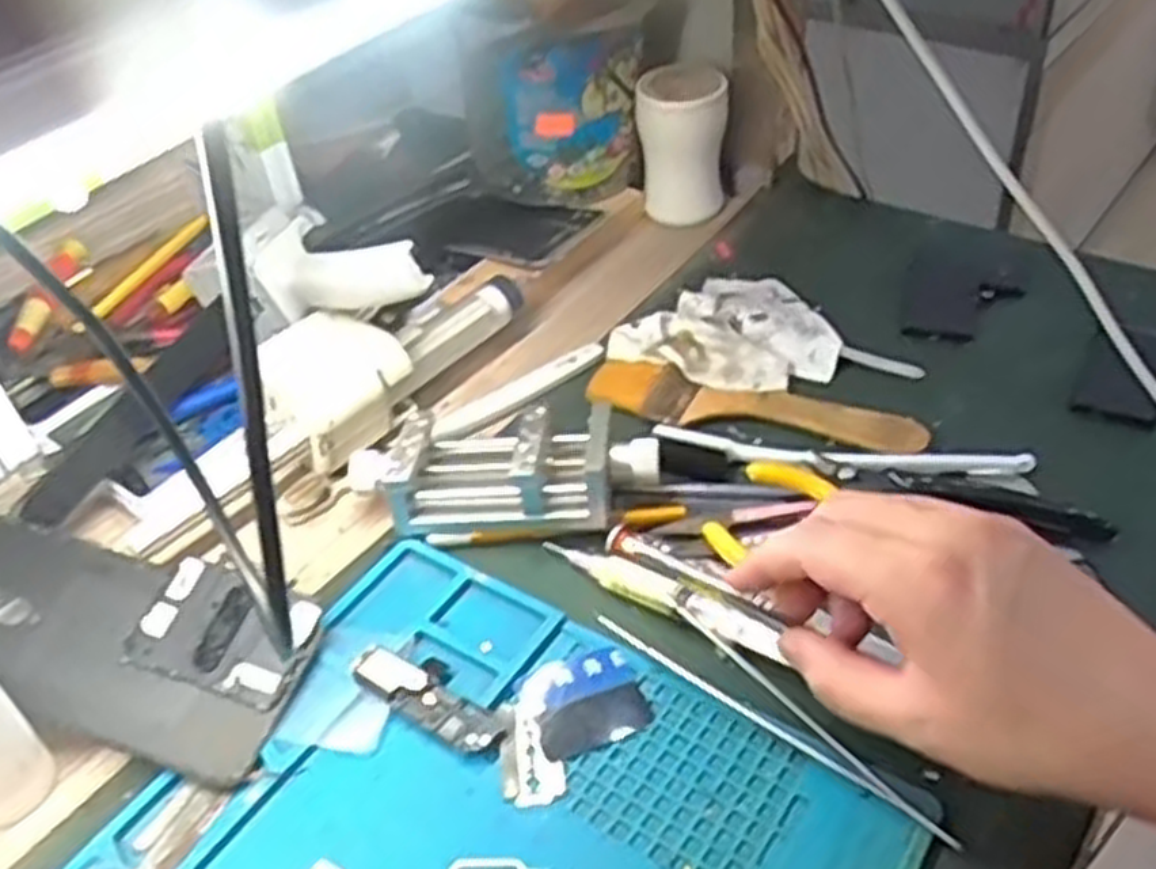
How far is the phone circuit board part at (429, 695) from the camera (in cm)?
41.5
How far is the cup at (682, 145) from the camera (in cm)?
65.3
